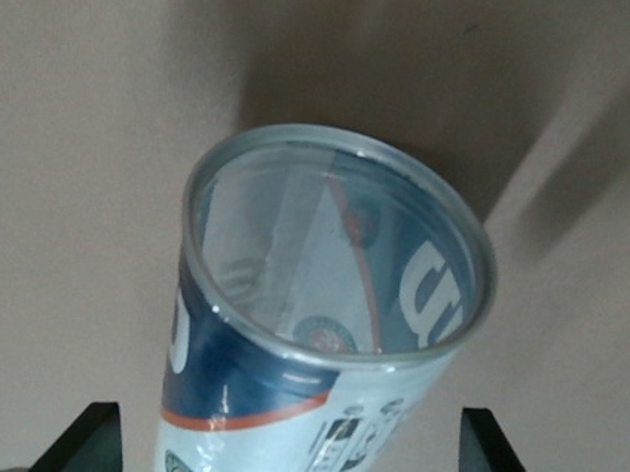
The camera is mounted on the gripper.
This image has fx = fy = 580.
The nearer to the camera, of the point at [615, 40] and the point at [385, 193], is the point at [615, 40].
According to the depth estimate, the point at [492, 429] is 13.6 centimetres from the camera.
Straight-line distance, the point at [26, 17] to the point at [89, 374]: 17.7 centimetres.
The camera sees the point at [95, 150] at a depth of 18.6 centimetres.
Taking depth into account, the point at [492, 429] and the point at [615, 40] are 9.5 centimetres apart.
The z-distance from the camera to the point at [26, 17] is 15.9 centimetres.
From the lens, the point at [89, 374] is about 27.9 centimetres away.
